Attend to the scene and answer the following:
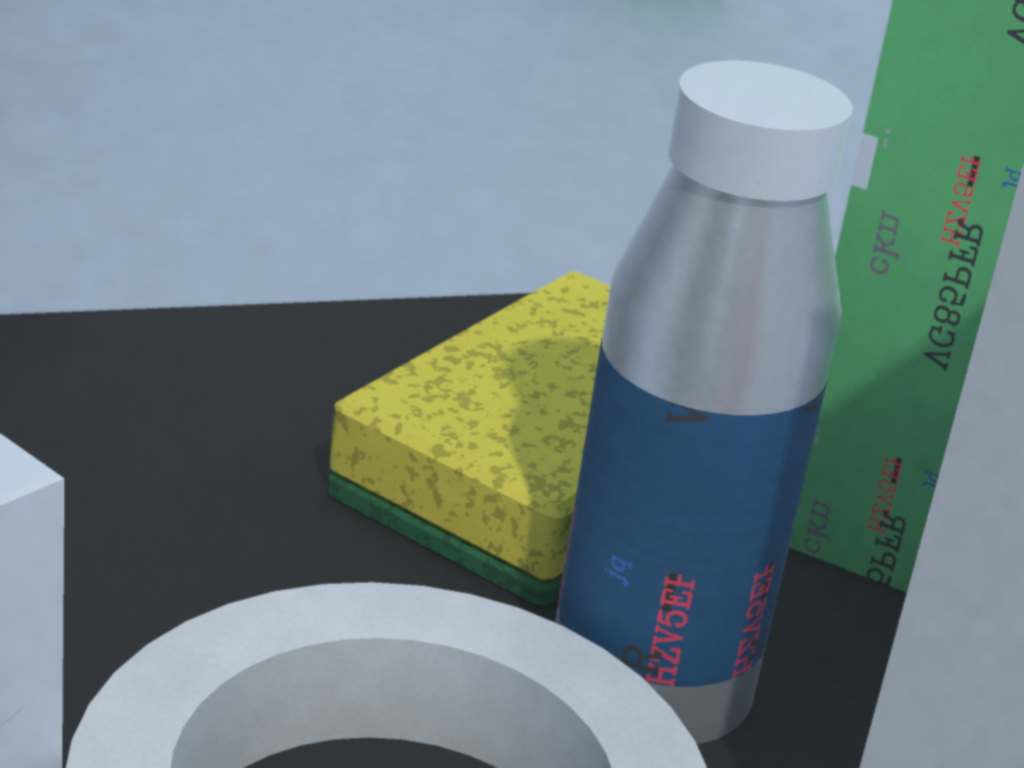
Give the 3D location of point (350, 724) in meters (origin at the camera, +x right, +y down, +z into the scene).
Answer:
(-0.031, 0.065, 0.382)

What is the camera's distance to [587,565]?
38.4 centimetres

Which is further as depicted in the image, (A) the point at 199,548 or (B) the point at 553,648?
(A) the point at 199,548

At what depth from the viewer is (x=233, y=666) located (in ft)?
1.183

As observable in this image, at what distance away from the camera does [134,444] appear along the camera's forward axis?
0.462 meters

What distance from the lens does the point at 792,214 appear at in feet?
1.129

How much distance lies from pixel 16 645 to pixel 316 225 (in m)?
1.768

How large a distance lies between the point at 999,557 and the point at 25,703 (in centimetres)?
15.4

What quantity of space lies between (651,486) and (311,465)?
12.1 centimetres

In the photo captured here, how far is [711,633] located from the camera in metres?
0.380

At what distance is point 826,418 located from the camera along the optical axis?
1.437ft

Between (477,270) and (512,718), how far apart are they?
165.8 cm

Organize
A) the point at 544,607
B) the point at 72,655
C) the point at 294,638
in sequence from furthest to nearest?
the point at 544,607, the point at 72,655, the point at 294,638

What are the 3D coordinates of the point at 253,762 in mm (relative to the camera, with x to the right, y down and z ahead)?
(-48, 71, 375)

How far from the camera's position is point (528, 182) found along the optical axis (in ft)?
7.277

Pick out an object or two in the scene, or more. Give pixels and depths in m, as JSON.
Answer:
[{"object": "bottle", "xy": [710, 391], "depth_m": 0.352}]

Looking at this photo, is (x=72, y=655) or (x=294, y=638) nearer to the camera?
(x=294, y=638)

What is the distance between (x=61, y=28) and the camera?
243.9 cm
